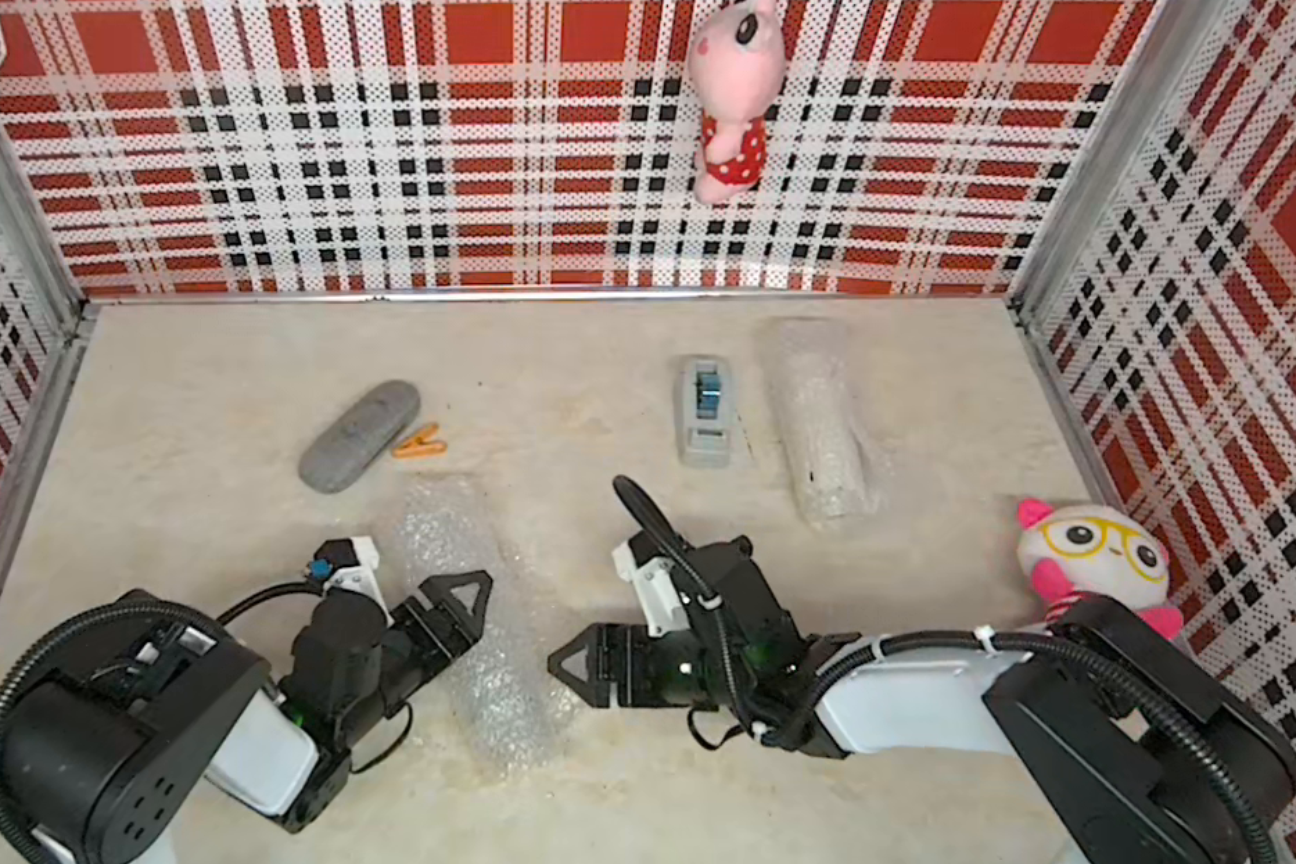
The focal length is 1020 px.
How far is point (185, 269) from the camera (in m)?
1.25
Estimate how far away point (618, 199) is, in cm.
119.7
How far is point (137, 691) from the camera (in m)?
0.56
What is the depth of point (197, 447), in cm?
109.9
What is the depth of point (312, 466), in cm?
105.6
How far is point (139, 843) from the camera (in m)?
0.50
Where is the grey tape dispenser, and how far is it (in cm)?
(706, 386), 108.1 cm
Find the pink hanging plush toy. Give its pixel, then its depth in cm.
(732, 70), 92.4 cm
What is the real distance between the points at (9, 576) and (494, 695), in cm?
51.9
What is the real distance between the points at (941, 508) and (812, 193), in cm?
39.1
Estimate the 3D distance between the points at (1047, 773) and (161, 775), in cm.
42.7
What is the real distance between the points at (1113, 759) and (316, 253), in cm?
99.2
